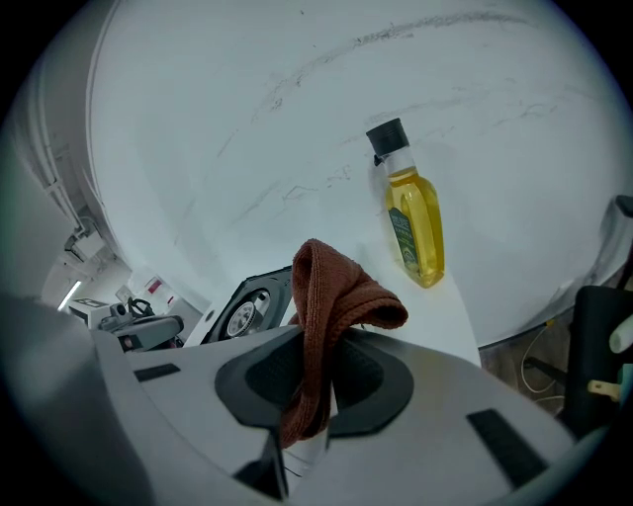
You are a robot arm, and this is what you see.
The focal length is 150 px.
1. Find the bottle. Give the pixel, then the depth in cm.
(414, 223), 13.2 cm
2. Any cloth in view?
Yep
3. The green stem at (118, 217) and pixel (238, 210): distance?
Green stem not visible
